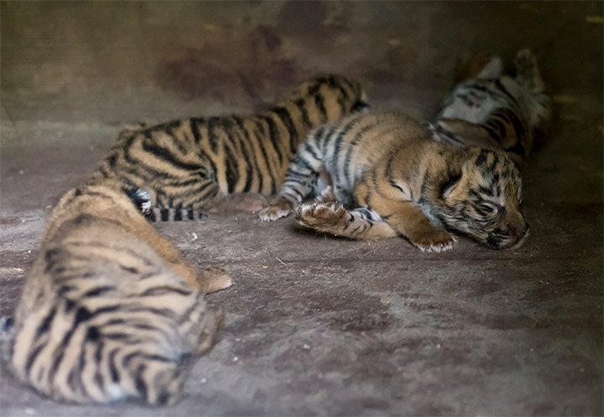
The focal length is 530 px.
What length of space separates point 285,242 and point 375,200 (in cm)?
63

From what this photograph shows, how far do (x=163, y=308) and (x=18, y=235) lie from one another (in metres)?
1.79

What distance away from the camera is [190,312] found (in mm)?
2152

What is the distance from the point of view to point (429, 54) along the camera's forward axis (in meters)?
5.13

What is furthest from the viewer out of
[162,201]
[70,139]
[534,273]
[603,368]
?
[70,139]

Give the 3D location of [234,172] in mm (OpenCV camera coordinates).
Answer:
(-512, -273, 4008)

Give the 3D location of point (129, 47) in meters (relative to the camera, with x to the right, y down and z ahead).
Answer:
(-1.62, -1.51, 4.96)

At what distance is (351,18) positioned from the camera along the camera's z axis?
4.99 metres

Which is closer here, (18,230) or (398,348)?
(398,348)

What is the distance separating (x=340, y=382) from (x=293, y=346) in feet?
0.94

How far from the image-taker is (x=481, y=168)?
2.99 m

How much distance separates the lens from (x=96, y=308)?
190 cm

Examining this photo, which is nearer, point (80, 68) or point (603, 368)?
point (603, 368)

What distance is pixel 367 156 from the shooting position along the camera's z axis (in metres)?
3.72

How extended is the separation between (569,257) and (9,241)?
3360mm

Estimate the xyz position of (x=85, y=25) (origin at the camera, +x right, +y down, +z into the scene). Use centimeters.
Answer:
(-199, -168, 487)

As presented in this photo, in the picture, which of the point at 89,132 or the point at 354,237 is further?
the point at 89,132

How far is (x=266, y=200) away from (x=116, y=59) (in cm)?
220

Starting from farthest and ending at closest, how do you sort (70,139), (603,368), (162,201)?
(70,139) > (162,201) > (603,368)

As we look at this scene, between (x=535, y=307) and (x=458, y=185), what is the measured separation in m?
0.81

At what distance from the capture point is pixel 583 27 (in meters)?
5.06

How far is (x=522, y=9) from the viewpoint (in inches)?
199

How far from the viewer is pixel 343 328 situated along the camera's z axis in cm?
244
